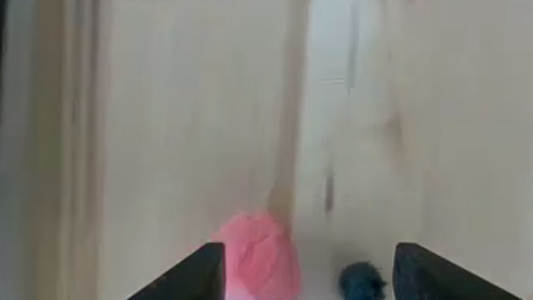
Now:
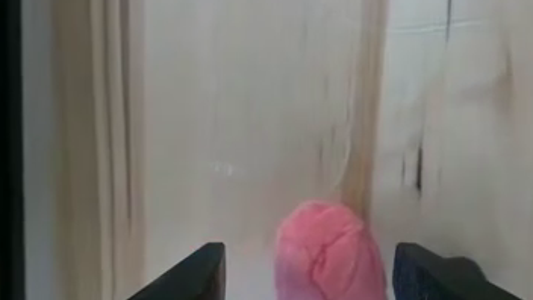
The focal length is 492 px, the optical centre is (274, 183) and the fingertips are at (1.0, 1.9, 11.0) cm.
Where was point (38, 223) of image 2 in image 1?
[7, 227]
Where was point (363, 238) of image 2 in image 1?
[282, 241]
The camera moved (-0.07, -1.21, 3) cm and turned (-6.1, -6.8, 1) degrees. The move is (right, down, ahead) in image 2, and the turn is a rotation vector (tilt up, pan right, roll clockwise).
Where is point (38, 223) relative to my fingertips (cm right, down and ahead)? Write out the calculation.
In image 1: (7, 227)
Lens distortion: small
Corrected for the turn = (7, 227) rotated by (6.1, 6.8, -1) degrees = (80, 177)
Disparity in y = 177 - 223 = -46 px
Pixels from centre = 177 - 183 = -6 px
Depth = (focal length * move down - pixels from centre * move ahead) / disparity = (492 * (-1.21) - (-6) * 3) / (-46) = (-595.32 - (-18)) / (-46) = -577.32 / (-46) = 12.6 cm
Right of the camera = (x - centre x) * depth / focal length = (38 - 274) * 12.6 / 492 = -6.0 cm
Down from the camera = (y - centre y) * depth / focal length = (223 - 183) * 12.6 / 492 = 1.0 cm
From the fingertips = (right, down, depth) - fingertips = (-6.0, 1.0, 12.6) - (1.0, 1.9, 11.0) = (-7.0, -0.9, 1.6) cm
Between the fingers? no
